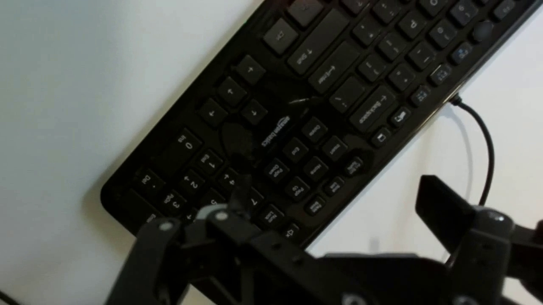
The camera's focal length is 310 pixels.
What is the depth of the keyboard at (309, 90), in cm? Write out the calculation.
Actual size: about 13.6 cm
Opposite edges: (242, 26), (386, 164)
Apparent size = sqrt((386 - 242)^2 + (164 - 26)^2) = 199 px
Distance from the camera = focal length * actual size / apparent size = 310 * 13.6 / 199 = 21.2 cm
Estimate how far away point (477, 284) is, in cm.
7.3
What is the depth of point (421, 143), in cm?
24.0
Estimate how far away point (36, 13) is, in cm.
20.9
